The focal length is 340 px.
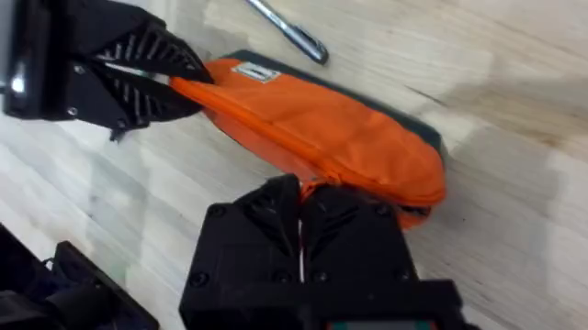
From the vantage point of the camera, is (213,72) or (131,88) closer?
(131,88)

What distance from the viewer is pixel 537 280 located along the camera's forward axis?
0.819ft

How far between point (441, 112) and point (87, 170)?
0.44 meters

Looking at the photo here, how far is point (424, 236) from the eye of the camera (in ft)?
0.92

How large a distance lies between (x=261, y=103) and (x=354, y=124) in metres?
0.07

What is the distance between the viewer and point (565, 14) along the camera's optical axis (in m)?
0.23

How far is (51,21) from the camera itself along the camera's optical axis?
0.23m

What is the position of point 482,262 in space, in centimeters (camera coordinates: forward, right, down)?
(26.4, 14.5, 8.1)

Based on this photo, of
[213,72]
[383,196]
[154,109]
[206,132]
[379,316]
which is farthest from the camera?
[206,132]

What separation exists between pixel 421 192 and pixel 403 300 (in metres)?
0.13

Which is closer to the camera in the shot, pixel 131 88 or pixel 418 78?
pixel 131 88

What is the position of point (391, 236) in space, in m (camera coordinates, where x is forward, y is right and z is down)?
(0.130, 0.036, 0.029)

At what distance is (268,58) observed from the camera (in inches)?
12.68

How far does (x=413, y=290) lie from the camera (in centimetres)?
10.1

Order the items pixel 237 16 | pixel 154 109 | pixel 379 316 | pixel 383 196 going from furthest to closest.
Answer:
pixel 237 16 → pixel 154 109 → pixel 383 196 → pixel 379 316

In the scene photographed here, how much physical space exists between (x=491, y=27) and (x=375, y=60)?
0.281ft

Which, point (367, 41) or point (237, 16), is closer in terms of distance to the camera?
point (367, 41)

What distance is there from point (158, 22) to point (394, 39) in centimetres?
18.3

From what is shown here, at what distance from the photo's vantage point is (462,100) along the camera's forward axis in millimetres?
258

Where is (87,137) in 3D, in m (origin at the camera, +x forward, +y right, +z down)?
(0.446, -0.280, -0.030)

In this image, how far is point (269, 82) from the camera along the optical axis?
26.4 centimetres

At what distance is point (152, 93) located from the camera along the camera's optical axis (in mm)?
249

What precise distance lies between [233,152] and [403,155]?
188 millimetres
